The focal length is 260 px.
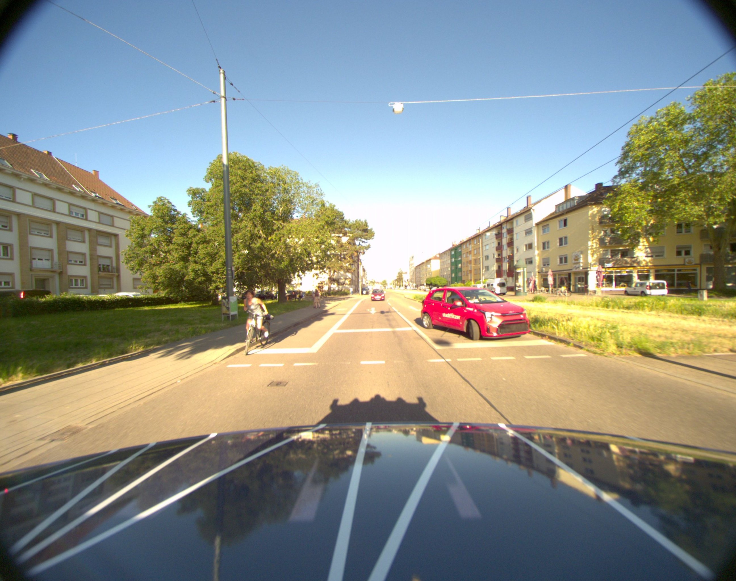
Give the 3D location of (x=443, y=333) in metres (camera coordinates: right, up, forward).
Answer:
(2.58, -1.38, 8.95)

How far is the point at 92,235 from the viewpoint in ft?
118

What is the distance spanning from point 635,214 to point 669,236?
9.81 m

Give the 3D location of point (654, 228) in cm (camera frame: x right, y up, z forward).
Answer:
(3689, 836, 3342)

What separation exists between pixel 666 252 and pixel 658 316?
34.5 m

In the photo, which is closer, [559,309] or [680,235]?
[559,309]

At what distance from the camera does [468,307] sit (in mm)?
7400

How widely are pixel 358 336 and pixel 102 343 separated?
7793mm

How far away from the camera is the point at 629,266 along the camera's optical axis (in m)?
34.3

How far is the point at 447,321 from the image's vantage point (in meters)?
8.27

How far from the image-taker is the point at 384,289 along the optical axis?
1278 inches

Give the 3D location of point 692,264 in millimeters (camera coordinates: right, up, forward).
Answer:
(40180, 3597, 32135)

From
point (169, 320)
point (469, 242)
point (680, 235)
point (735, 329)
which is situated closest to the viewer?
point (735, 329)

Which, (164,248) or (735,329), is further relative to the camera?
(164,248)

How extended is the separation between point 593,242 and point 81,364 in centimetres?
4831

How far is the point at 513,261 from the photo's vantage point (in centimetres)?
5622

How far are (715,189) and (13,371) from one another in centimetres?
4359

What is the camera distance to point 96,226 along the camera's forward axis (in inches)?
1428

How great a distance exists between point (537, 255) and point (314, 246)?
4324cm

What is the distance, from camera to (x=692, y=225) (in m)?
29.7

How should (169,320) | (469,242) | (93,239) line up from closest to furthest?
1. (169,320)
2. (93,239)
3. (469,242)

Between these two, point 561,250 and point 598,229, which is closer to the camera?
point 598,229

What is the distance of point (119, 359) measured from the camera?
612 cm
